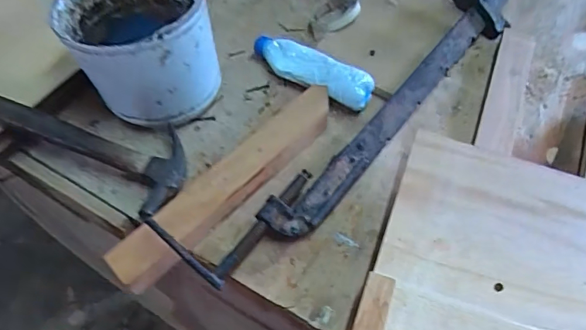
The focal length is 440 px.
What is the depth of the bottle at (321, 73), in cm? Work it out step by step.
Endpoints: (254, 43), (371, 97)
True size ≈ 18.8 cm
Size in pixels = sqrt((371 - 254)^2 + (97 - 43)^2) = 129 px
Depth = focal length * true size / size in pixels = 440 * 18.8 / 129 = 64.1 cm
